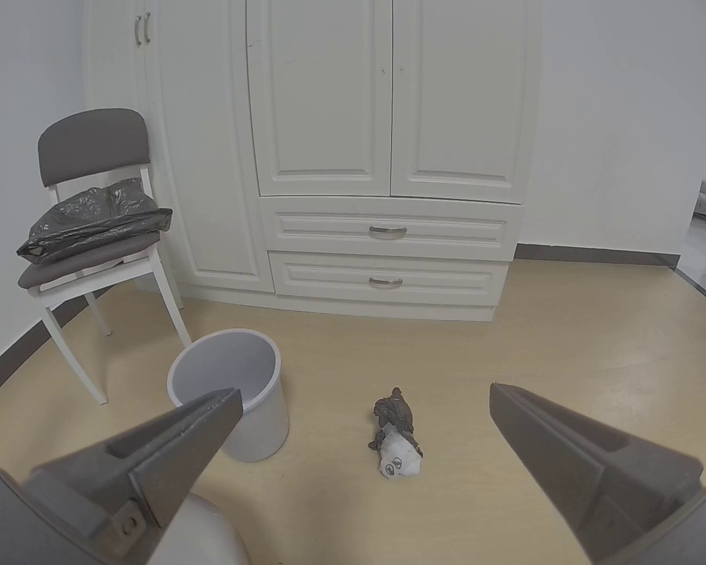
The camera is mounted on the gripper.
From where the picture was taken, the spot at (588, 348) is about 30 inches away.
The distance between the camera and the spot at (208, 305) comes out to 41 inches.
The distance between the camera and the spot at (317, 380) comes out to 30 inches.
The spot at (163, 124) appears at a camera distance of 27 inches.
The distance from the camera to the spot at (354, 374) is 30 inches.
The spot at (283, 43) is at a depth of 21 inches.
The range from the camera to the spot at (560, 39) is 30 inches.
The direct distance between the spot at (208, 305) and the spot at (560, 39) works out to 79 inches.
